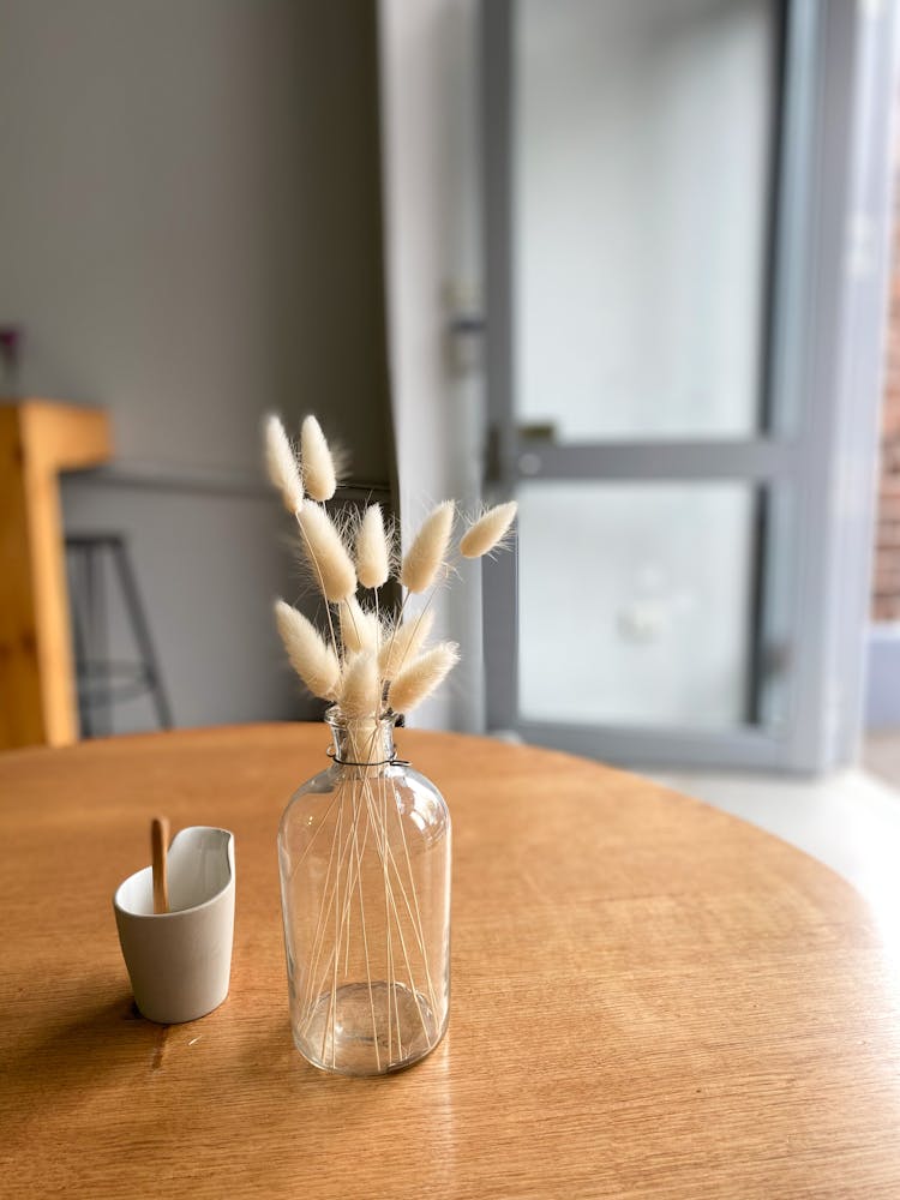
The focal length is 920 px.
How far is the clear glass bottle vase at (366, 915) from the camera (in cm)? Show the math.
Endpoints: (384, 719), (382, 1074)
Actual size ≈ 20.7 cm
Apparent size = √((384 - 382)² + (1074 - 719)²) = 355 px
Depth = focal length · actual size / apparent size = 920 · 20.7 / 355 = 53.6 cm
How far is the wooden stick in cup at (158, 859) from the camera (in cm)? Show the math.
Endpoints: (159, 817), (159, 914)
Actual size ≈ 6.1 cm
Apparent size = 914 - 817 = 97 px
Depth = focal length · actual size / apparent size = 920 · 6.1 / 97 = 57.9 cm
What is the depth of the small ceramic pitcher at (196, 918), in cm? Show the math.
Endpoints: (181, 830), (181, 1024)
Actual size ≈ 11.9 cm
Apparent size = 1024 - 830 = 194 px
Depth = focal length · actual size / apparent size = 920 · 11.9 / 194 = 56.4 cm
